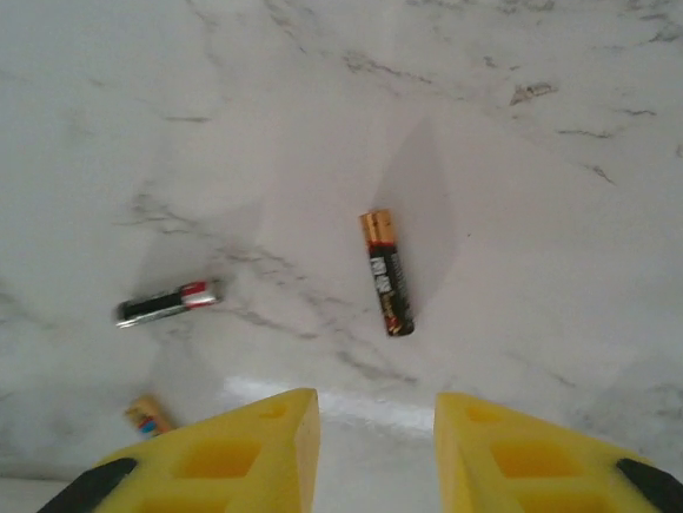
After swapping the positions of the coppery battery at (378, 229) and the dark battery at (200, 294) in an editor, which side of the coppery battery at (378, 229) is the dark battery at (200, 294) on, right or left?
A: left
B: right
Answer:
B
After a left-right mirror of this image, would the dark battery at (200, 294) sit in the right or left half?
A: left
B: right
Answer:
B
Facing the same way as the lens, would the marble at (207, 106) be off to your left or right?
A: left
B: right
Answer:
A
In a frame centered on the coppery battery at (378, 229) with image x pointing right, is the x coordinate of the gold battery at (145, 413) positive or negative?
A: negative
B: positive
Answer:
A
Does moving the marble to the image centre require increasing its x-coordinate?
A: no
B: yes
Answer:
B
